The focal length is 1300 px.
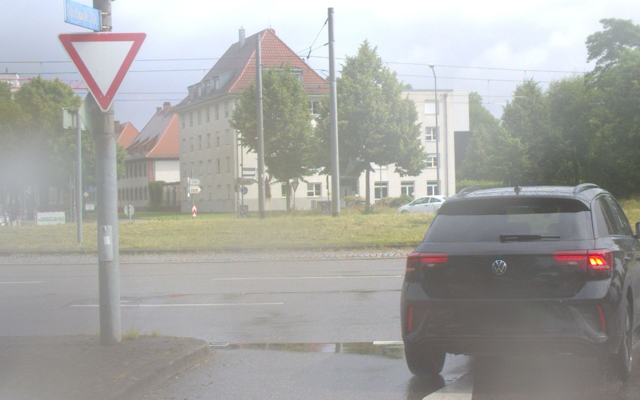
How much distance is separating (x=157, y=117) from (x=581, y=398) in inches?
192

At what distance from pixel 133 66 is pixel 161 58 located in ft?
0.88

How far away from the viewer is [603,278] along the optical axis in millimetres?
9420

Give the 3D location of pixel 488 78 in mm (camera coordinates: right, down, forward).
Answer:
(3699, -2652, 28516)

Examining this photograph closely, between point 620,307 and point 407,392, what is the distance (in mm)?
1688

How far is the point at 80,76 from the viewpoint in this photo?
12.3 m

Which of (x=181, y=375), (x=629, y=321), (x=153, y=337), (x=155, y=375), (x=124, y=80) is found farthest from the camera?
(x=153, y=337)

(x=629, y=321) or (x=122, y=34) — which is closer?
(x=629, y=321)

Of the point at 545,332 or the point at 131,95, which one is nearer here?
the point at 545,332

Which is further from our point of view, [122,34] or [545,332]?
[122,34]

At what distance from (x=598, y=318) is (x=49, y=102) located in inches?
217

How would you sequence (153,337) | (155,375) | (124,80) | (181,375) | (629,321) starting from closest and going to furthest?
(629,321), (155,375), (181,375), (124,80), (153,337)

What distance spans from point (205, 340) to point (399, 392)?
345 centimetres

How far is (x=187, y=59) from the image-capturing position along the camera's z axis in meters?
12.1

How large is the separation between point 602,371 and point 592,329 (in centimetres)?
31

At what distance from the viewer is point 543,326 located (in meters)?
9.35

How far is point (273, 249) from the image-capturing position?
91.4 feet

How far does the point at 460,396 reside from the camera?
9.68 meters

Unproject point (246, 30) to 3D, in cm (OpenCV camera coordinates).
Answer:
(-69, -157, 1209)

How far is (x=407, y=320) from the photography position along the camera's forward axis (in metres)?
9.71

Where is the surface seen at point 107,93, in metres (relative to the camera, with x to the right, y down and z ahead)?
(-1.97, -0.98, 12.01)

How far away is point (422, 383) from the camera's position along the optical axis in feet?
33.2

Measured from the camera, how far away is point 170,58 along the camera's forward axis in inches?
476
